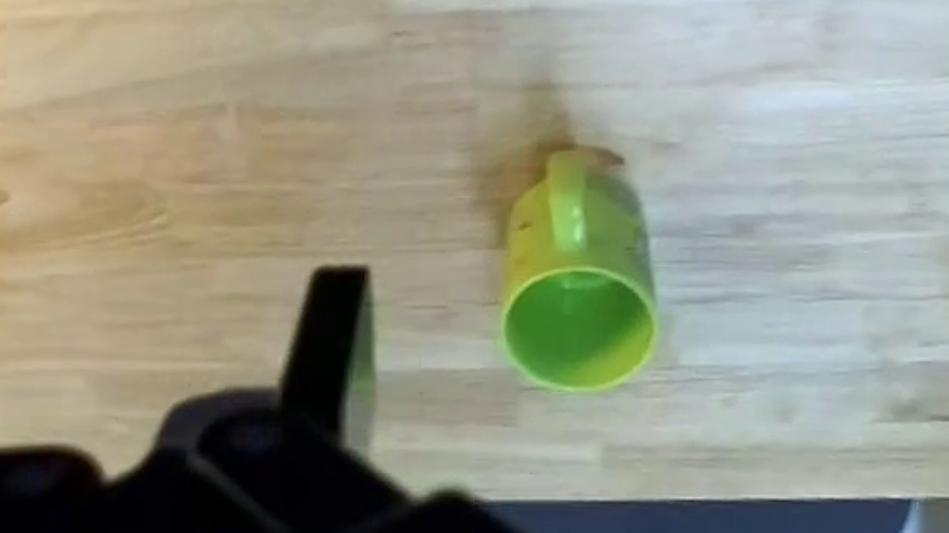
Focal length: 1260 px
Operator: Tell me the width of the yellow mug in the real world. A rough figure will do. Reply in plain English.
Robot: A grasp on the yellow mug requires a jaw opening of about 76 mm.
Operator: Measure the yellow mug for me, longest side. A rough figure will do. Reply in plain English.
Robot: In real life, the yellow mug is about 133 mm long.
